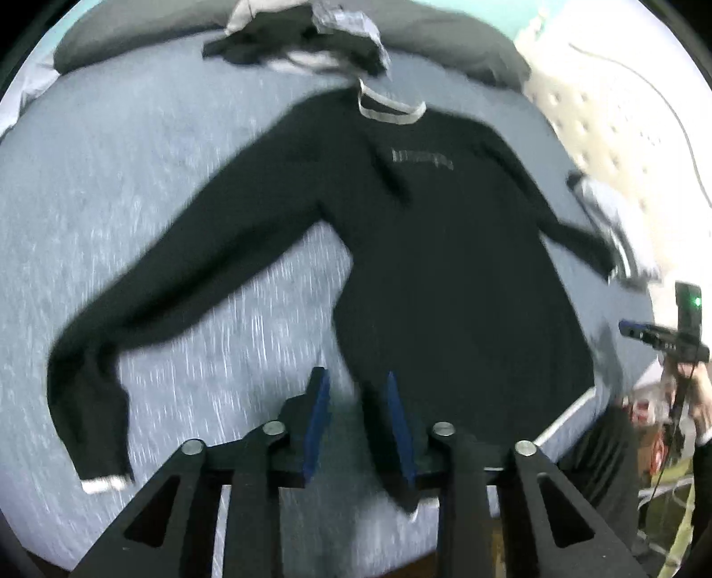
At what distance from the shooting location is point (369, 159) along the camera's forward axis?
0.337 metres

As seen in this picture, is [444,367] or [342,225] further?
[342,225]

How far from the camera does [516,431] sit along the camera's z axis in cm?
24.1

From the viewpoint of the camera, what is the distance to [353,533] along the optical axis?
0.163m

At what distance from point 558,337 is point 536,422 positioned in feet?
0.468

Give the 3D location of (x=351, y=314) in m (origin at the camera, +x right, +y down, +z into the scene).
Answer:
(-0.004, 0.023, 0.250)

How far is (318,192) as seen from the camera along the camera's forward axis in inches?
10.65

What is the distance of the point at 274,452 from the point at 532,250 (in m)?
0.465

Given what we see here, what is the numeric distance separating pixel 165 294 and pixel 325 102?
309 millimetres

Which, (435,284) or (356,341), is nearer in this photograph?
(356,341)

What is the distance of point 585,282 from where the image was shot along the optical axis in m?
0.434

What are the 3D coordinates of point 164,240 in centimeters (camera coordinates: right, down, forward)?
(-17.1, -4.6, 20.1)

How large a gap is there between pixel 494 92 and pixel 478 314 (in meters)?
1.025

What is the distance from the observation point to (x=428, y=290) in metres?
0.278

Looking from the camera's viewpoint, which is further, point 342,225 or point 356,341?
point 342,225

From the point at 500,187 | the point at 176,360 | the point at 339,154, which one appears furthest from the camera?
the point at 500,187

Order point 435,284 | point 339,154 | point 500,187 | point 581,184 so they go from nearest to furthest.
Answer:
point 435,284
point 339,154
point 500,187
point 581,184

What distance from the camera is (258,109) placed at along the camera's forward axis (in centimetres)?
33.5

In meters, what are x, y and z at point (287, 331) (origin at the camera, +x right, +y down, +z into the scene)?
(-0.059, 0.037, 0.233)

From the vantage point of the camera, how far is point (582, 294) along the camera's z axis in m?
0.414

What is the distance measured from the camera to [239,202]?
231mm

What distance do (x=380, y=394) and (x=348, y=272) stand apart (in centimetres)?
12.3

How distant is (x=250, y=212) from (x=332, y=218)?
8.8 centimetres
